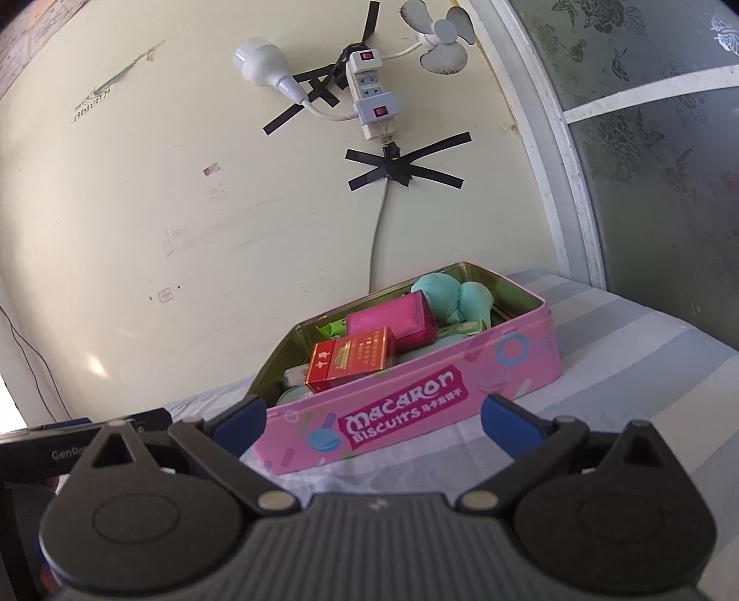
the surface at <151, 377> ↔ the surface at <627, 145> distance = 37 inches
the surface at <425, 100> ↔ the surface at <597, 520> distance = 24 inches
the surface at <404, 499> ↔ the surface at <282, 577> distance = 1 inch
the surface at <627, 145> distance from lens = 13 inches
